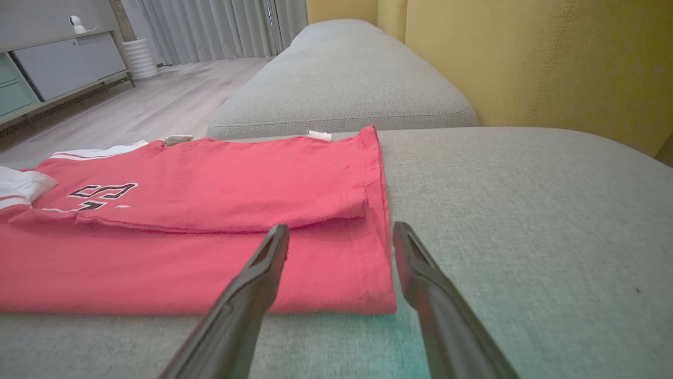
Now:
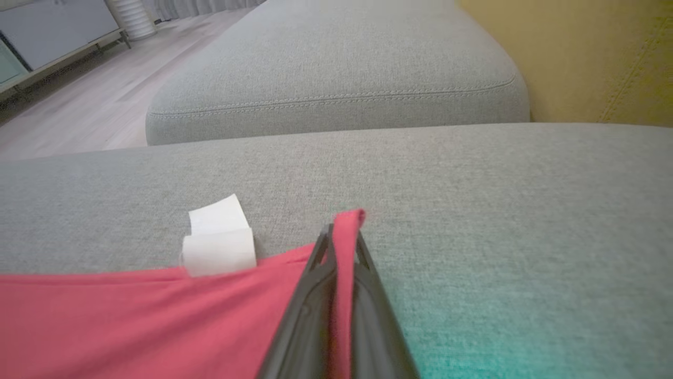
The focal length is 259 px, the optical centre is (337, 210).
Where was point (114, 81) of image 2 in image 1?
[123, 114]
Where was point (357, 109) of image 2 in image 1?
[367, 125]
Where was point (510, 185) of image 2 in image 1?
[458, 143]
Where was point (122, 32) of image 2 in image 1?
[128, 73]
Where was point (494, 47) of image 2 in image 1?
[454, 89]
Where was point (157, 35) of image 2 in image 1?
[160, 77]
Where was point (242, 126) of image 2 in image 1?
[286, 135]
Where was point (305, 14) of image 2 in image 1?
[320, 65]
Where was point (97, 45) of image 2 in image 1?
[103, 83]
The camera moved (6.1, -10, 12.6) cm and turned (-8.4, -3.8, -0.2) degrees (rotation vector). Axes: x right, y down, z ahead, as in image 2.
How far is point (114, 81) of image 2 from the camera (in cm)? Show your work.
Same point in image 1: (123, 114)
Lens distortion: too large to triangulate
Depth ≈ 159.8 cm
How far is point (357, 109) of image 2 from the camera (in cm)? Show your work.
Same point in image 1: (367, 125)
Lens distortion: small
Corrected for the turn = (367, 125) rotated by (8.4, 3.8, 0.2) degrees = (387, 79)
Parallax in x = 387 - 357 = 30 px
Pixels from centre = 387 - 337 = 50 px
Depth = (focal length * move right - pixels from centre * move ahead) / parallax = (259 * 6.1 - 50 * 12.6) / 30 = (1579.9 - 630) / 30 = 949.9 / 30 = 31.7 cm
